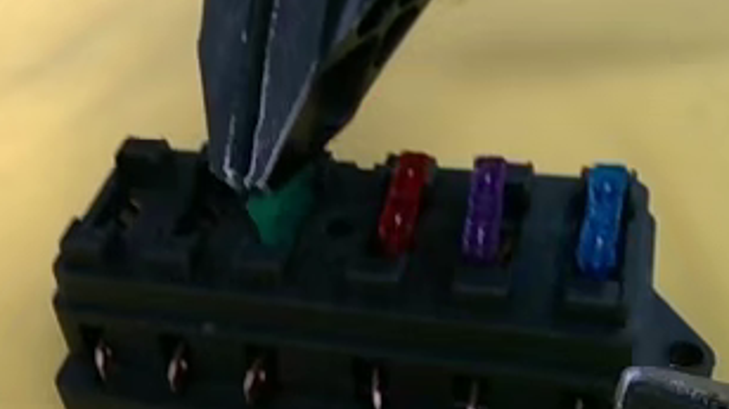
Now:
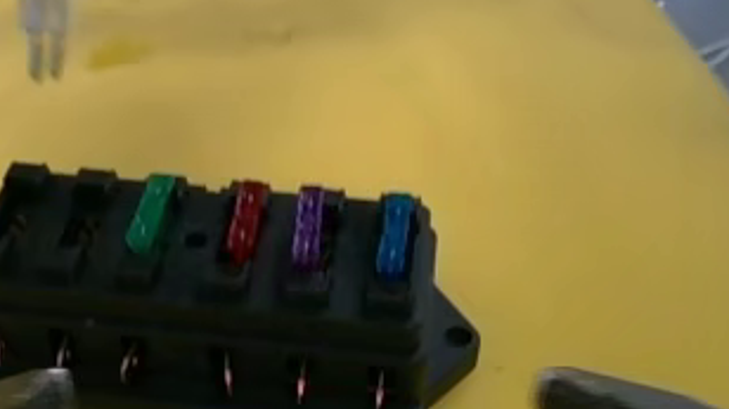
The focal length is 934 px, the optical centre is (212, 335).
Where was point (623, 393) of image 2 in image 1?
on the gripper
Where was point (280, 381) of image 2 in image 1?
[445, 407]
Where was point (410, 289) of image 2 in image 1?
[622, 291]
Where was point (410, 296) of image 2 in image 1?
[622, 300]
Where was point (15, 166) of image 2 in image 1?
[129, 142]
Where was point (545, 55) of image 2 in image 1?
out of view
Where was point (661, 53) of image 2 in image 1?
out of view
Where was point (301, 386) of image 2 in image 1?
out of view
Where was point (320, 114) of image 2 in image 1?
[501, 86]
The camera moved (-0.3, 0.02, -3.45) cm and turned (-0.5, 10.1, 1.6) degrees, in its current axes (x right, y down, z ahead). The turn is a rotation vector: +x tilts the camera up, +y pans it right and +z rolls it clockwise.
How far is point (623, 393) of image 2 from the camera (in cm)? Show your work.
Match in image 1: it moves with the camera, so can't triangulate
Depth ≈ 9.0 cm
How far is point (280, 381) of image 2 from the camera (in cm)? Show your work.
Match in image 1: (445, 407)
Lens distortion: small
With the camera's turn undone = (445, 407) rotated by (0.5, -10.1, -1.6) degrees = (277, 393)
Parallax in y = 393 − 381 = 12 px
Pixels from centre = 393 − 335 = 58 px
Depth = (focal length × move down − pixels from centre × move ahead) / parallax = (934 × 0.02 − 58 × (-3.45)) / 12 = (18.68 − (-200.1)) / 12 = 218.78 / 12 = 18.2 cm
